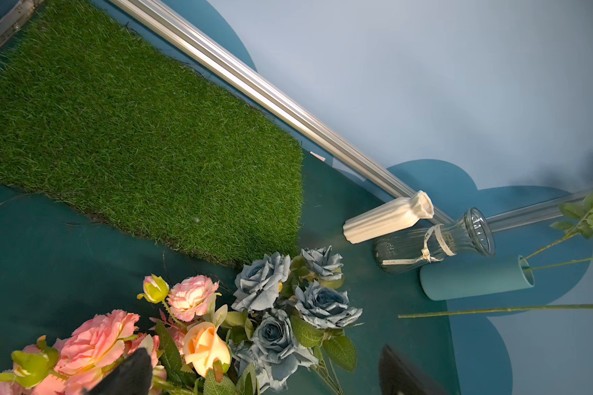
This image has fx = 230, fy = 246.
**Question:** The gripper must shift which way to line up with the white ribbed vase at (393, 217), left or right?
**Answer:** right

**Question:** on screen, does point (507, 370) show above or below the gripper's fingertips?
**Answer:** In the photo, point (507, 370) is below the gripper's fingertips.

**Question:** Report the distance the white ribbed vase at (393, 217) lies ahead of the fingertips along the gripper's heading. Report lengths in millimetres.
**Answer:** Roughly 346 mm ahead of the tips.

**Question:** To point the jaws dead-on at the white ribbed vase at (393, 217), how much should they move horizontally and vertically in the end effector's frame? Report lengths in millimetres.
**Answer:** You'd move 256 mm right and 113 mm down.

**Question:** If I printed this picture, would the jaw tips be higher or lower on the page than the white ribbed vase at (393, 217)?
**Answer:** In the picture, the jaw tips appear lower than the white ribbed vase at (393, 217).

